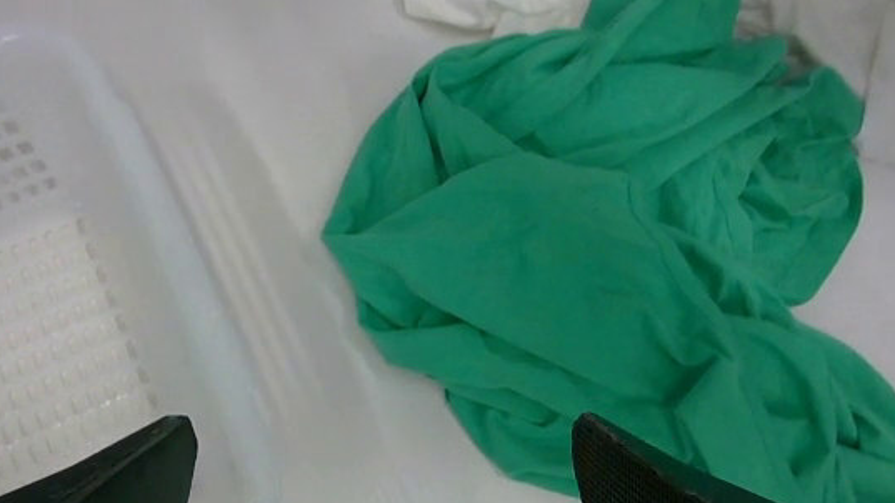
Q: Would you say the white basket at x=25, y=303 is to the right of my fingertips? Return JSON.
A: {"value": false}
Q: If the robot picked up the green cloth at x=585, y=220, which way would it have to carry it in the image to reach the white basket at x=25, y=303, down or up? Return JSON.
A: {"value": "down"}
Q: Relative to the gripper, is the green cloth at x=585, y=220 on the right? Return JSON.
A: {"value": true}
